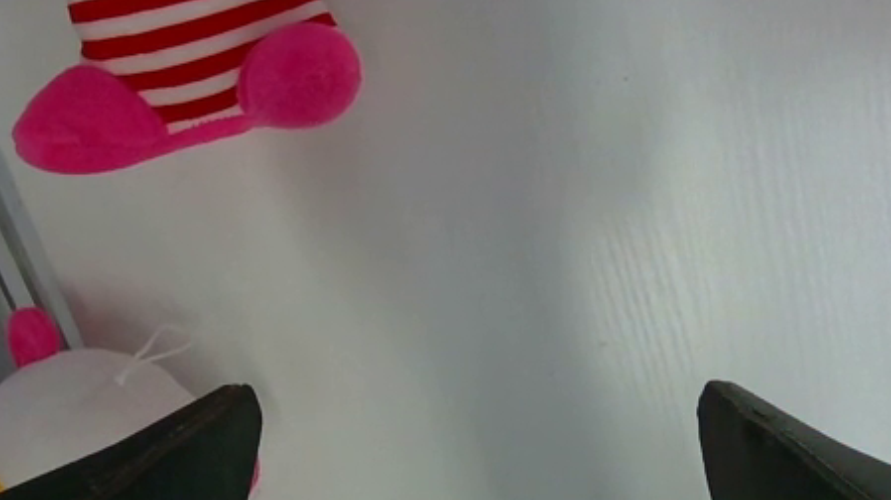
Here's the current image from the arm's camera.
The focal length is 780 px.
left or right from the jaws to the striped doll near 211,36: Left.
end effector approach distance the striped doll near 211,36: 14.9 cm.
